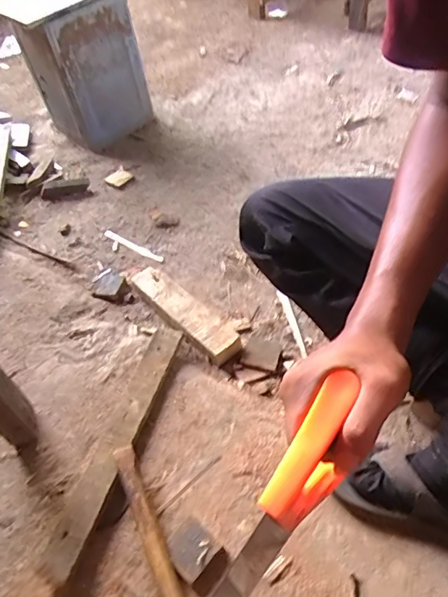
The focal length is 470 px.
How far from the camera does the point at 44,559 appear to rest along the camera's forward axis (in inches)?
22.17

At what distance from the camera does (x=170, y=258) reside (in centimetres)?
96.8

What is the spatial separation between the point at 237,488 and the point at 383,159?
0.89m

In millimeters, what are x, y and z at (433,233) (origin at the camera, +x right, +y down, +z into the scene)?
(169, -52, 371)

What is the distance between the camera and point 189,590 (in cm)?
53.7

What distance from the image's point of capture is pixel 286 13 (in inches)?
73.58

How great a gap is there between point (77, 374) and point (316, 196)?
1.556 ft

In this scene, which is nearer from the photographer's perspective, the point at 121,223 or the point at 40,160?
the point at 121,223

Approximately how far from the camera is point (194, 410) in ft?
2.29

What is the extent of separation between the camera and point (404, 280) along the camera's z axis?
0.36 meters

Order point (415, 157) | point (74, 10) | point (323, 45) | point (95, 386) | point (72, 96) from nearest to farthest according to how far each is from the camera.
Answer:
point (415, 157) → point (95, 386) → point (74, 10) → point (72, 96) → point (323, 45)

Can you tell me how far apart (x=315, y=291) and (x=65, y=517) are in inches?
16.80

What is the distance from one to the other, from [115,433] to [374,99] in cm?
119.9

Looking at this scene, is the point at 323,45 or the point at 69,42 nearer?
the point at 69,42

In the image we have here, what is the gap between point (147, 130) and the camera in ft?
4.35

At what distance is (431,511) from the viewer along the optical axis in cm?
53.3

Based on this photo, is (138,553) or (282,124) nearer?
(138,553)

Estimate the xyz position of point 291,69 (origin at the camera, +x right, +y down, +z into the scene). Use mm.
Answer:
(225, -765, 1545)

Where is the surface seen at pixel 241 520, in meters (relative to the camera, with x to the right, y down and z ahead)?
(0.022, 0.280, 0.589)

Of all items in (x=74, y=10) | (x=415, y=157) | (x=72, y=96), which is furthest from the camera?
(x=72, y=96)

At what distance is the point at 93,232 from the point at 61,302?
25.8cm

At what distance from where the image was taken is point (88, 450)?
67.9 cm

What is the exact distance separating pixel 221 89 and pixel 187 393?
1.10 meters
